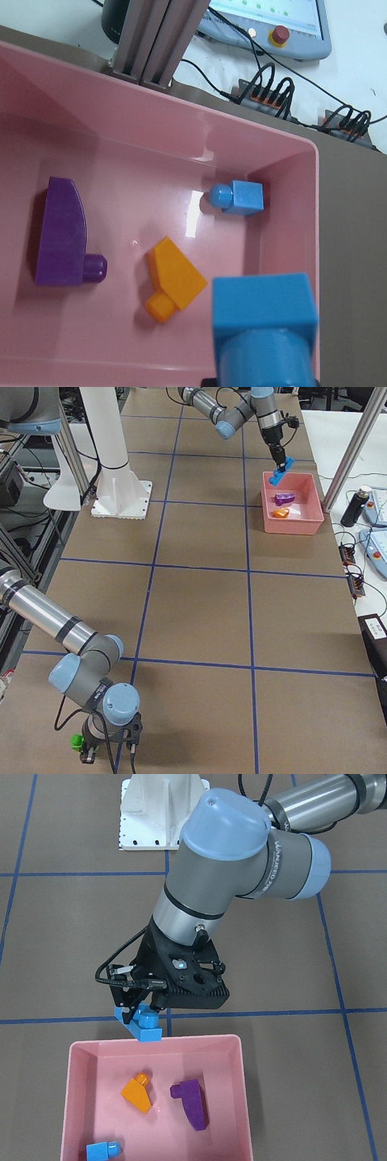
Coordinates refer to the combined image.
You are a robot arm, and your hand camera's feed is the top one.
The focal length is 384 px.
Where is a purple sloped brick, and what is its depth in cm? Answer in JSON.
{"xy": [61, 235], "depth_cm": 34.1}
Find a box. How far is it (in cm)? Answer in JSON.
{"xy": [282, 158], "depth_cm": 43.9}
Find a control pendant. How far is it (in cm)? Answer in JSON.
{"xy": [274, 19], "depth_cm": 69.4}
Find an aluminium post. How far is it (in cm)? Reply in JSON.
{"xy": [154, 35], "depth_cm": 36.4}
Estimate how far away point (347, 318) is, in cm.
48.5
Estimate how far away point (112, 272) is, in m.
0.38
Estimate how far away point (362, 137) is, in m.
0.70
